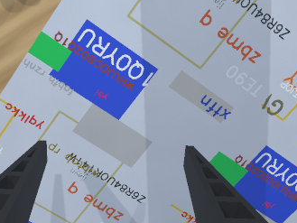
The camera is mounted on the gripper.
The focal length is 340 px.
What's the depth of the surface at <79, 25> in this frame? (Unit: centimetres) Around 17.2 centimetres
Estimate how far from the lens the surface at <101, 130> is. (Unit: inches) Around 7.7 inches
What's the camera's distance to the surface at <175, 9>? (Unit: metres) Around 0.173 metres
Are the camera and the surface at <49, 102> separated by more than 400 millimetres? No
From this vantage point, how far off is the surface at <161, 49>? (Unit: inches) Around 7.1 inches
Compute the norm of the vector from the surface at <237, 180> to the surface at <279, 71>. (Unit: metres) Around 0.070 metres
